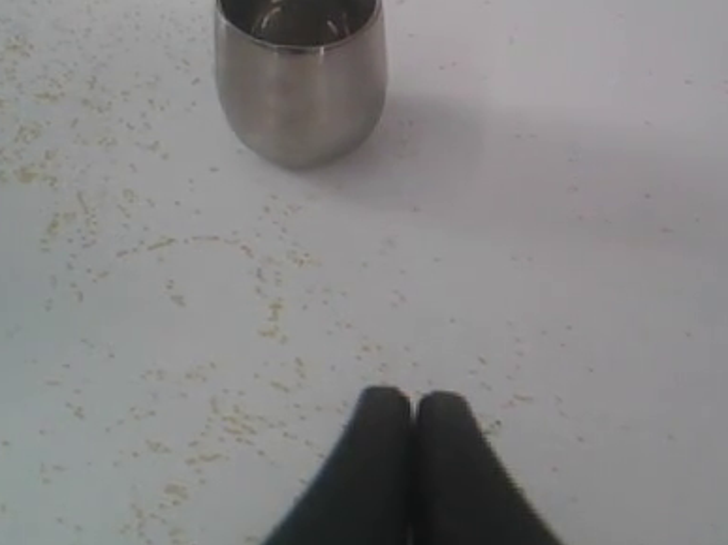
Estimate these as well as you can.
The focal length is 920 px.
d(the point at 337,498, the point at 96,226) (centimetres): 32.6
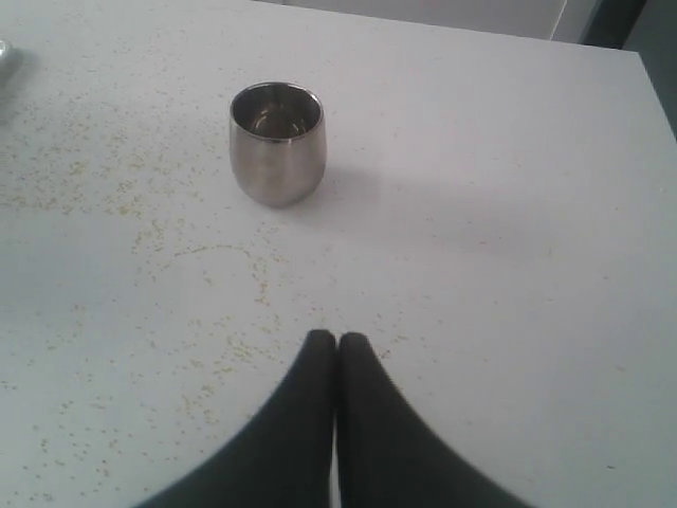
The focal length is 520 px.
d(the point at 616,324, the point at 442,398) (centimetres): 13.9
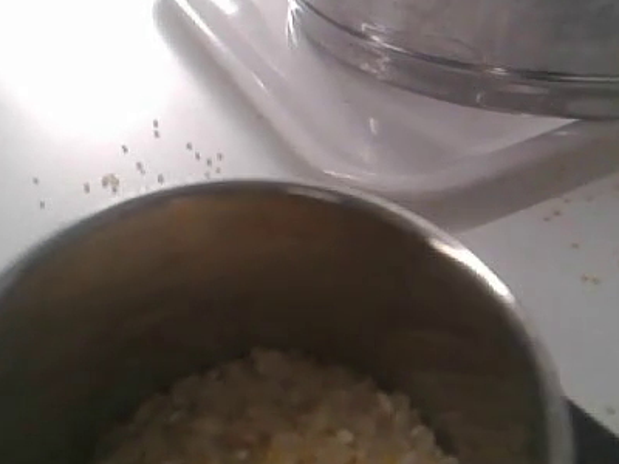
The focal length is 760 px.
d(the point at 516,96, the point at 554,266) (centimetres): 5.3
